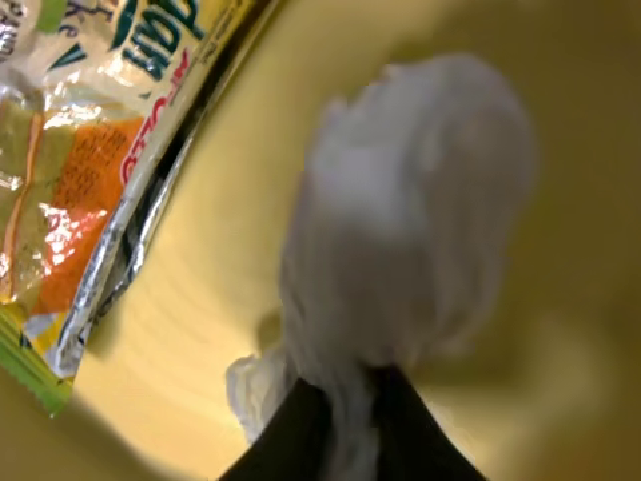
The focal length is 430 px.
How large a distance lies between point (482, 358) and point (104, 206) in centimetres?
9.0

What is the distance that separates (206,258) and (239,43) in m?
0.050

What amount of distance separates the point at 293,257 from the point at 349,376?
0.027 metres

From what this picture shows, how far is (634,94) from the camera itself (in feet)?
0.259

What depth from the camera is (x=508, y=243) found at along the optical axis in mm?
88

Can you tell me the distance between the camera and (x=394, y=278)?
8.6 centimetres

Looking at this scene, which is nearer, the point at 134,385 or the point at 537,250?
the point at 537,250

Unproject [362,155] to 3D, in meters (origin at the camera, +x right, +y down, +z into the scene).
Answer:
(0.008, -0.016, 0.084)

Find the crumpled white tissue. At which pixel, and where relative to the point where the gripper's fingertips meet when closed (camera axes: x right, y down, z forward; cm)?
(407, 229), offset (1.2, -3.7, -1.1)

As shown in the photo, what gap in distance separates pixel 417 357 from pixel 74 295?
7.9 centimetres

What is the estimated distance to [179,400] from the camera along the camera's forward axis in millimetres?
116

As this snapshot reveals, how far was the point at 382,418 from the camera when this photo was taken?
0.071m

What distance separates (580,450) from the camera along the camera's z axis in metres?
0.089

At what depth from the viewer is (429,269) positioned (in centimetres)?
8.6

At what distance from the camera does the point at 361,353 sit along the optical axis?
87 mm

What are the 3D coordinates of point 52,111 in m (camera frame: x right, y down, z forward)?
(-0.057, -0.027, 0.094)

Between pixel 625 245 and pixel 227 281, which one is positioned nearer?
pixel 625 245
